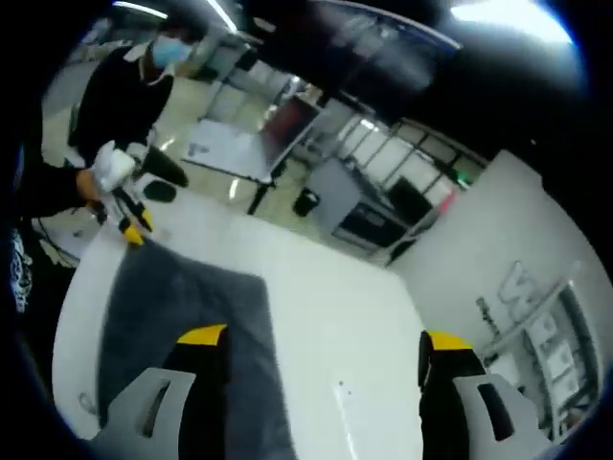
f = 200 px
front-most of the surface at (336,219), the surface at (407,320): The surface at (407,320)
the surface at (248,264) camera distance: 0.469 metres
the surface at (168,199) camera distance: 0.406 metres
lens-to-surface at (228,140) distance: 0.567 metres
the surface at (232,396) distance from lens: 0.231 metres
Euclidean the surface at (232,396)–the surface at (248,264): 0.307 metres
